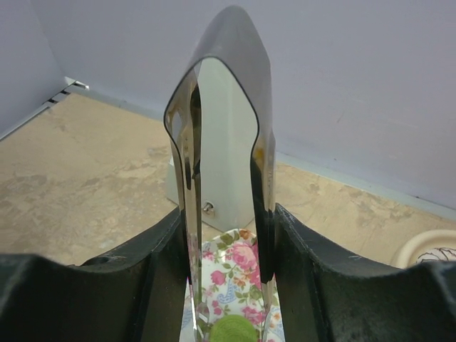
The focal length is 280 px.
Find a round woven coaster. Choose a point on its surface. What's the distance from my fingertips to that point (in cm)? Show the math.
Where the fingertips would meet: at (231, 209), depth ≈ 14.9 cm
Round woven coaster: at (231, 328), depth ≈ 25.8 cm
Ahead = object depth − fingertip depth = 25.8 − 14.9 = 10.9 cm
Right of the fingertips ≈ 0.0 cm
Down from the fingertips ≈ 12.4 cm
Straight-line distance = √(ahead² + right² + down²) = √(10.9² + 0.0² + 12.4²) = 16.5 cm
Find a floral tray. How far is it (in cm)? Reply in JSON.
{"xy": [231, 285], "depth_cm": 28.9}
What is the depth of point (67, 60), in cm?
51.4
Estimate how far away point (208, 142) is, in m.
0.251
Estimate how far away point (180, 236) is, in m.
0.114
